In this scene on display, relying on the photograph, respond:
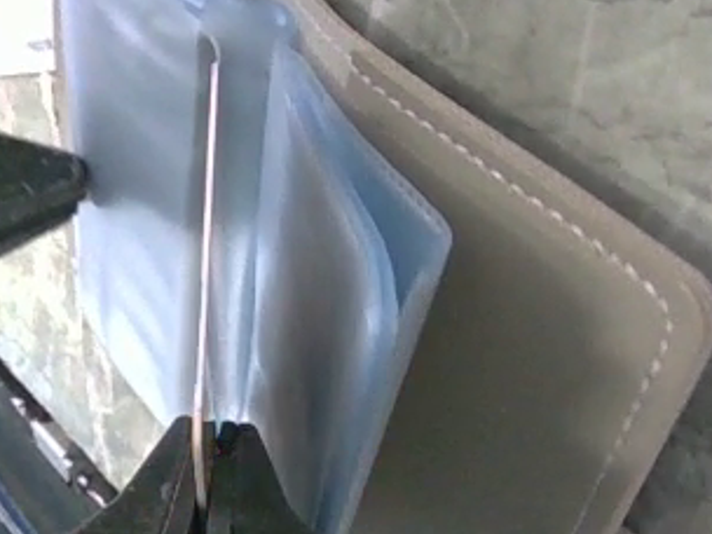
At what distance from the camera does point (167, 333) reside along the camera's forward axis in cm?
19.3

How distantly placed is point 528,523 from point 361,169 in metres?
0.053

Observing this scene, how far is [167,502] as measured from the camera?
104mm

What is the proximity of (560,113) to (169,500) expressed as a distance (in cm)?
6.4

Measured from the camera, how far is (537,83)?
0.412 ft

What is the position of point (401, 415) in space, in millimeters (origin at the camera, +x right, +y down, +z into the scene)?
(6, 22, 153)

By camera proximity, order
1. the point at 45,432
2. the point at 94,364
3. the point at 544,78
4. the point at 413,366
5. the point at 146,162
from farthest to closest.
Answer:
the point at 45,432 → the point at 94,364 → the point at 146,162 → the point at 413,366 → the point at 544,78

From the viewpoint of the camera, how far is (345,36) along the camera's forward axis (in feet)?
0.476

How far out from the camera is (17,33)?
247 mm

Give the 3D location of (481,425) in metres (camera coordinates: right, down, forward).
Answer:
(0.017, 0.022, 0.142)

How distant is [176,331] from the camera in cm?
19.0

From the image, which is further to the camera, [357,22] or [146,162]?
[146,162]

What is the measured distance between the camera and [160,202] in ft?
0.594

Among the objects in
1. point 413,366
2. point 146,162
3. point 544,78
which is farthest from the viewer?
point 146,162

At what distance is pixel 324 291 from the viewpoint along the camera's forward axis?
150 millimetres

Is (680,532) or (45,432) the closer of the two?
(680,532)

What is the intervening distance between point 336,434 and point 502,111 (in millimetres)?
52

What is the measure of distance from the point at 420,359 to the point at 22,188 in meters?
0.092

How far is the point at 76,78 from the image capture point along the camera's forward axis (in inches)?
7.86

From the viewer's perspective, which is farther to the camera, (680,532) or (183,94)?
(183,94)

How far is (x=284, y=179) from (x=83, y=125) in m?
0.068

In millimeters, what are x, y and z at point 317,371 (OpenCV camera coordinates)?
(-6, 16, 152)
